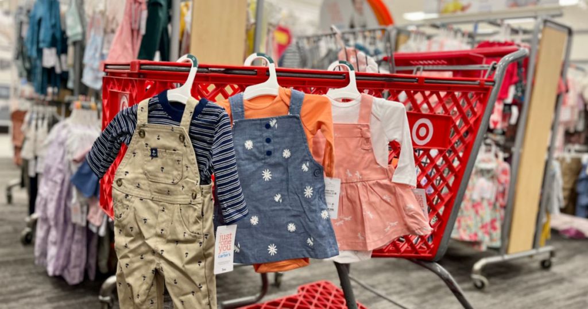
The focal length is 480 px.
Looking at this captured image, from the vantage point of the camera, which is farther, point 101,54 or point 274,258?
point 101,54

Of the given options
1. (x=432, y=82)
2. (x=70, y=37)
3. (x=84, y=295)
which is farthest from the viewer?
(x=70, y=37)

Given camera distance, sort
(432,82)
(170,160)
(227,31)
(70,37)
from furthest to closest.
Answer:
(70,37) > (227,31) > (432,82) > (170,160)

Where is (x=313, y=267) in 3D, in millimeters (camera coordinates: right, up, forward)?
(139, -819, 3494)

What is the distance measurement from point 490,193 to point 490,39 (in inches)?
45.9

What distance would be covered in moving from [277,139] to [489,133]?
9.55 feet

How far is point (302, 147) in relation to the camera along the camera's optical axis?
4.08 ft

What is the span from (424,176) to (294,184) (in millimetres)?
467

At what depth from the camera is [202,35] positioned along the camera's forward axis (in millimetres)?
2250

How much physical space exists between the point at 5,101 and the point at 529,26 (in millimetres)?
11362

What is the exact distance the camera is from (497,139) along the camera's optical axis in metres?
3.66

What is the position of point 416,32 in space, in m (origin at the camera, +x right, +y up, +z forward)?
(1.03, 1.02, 4.05)

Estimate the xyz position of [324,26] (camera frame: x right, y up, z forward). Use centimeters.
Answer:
(30, 129, 488)

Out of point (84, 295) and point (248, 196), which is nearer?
point (248, 196)

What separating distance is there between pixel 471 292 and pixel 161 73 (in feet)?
9.16

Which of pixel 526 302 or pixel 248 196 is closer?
pixel 248 196

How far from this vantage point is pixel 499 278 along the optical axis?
3.54 m

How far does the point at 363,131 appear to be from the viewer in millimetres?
1349

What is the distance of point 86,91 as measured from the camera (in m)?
3.70

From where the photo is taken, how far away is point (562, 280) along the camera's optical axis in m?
3.63

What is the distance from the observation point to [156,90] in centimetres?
123

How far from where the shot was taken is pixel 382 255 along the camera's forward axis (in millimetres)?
1461

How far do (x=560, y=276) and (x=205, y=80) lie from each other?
3.56 meters
